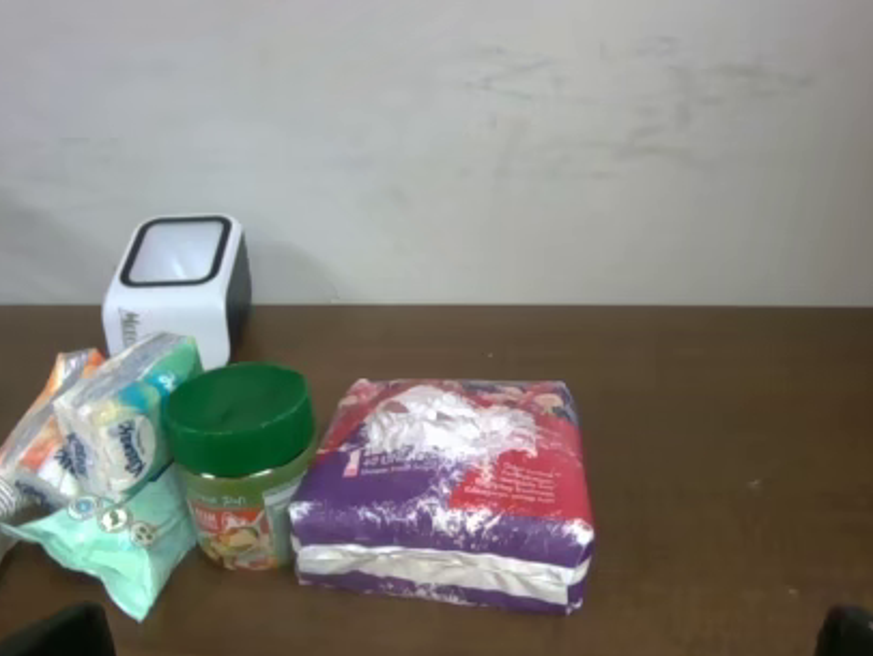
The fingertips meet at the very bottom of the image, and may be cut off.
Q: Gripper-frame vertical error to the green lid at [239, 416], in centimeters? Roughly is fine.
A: 7 down
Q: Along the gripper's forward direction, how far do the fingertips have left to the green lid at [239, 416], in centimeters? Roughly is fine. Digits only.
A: 20
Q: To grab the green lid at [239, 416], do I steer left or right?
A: left
